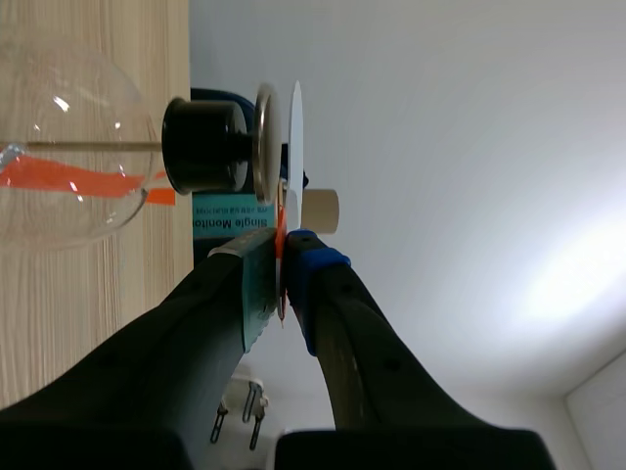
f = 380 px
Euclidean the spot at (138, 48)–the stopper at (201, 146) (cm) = 29.5
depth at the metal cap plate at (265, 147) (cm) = 14.7
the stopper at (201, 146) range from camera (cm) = 14.4
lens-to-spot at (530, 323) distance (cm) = 163.4
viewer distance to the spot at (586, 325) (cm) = 162.1
